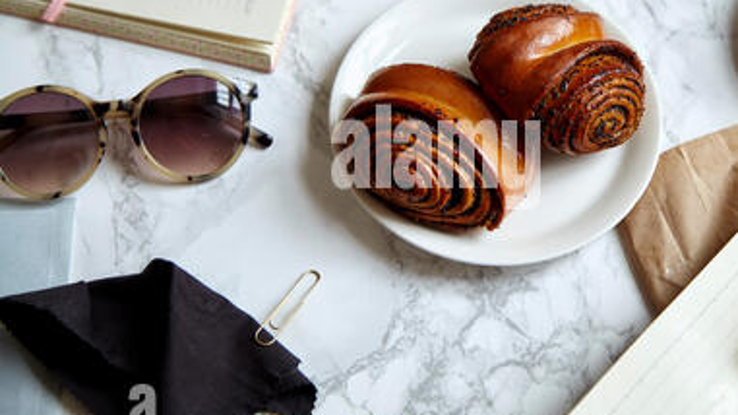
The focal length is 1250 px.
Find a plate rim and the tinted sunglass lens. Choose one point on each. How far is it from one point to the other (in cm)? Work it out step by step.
Plate rim: at (483, 260), depth ≈ 64.9 cm
Tinted sunglass lens: at (192, 125), depth ≈ 69.2 cm
Gap in the image plane ≈ 17.5 cm
Depth gap = 69.2 - 64.9 = 4.3 cm
Distance = sqrt(gap in the image plane^2 + depth gap^2) = sqrt(17.5^2 + 4.3^2) = 18.0 cm
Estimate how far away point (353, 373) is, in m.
0.656
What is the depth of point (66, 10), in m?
0.705
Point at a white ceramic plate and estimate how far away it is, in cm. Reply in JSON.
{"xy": [562, 179], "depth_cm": 67.7}
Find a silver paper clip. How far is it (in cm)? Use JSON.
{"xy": [291, 315], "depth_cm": 66.2}
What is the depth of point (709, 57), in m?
0.718
